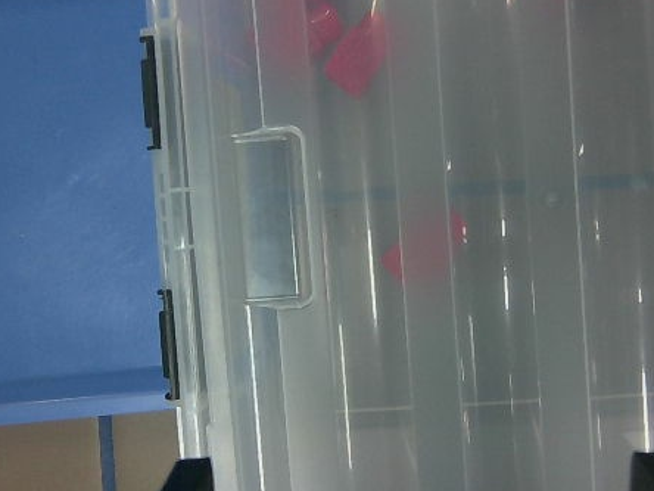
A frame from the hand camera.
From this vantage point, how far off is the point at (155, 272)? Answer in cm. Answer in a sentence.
The depth of the point at (155, 272) is 49.9 cm.
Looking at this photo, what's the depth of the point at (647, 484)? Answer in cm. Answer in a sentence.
The distance from the camera to the point at (647, 484) is 13.5 cm.
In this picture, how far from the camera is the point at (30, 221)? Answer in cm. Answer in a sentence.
Along the camera's viewing axis, the point at (30, 221) is 50.2 cm out.
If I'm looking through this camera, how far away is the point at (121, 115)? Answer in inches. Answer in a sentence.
The point at (121, 115) appears at a camera distance of 19.3 in.
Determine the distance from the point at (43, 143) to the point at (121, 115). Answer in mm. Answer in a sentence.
The segment joining the point at (43, 143) and the point at (121, 115) has a length of 60 mm.
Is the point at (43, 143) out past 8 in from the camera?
Yes
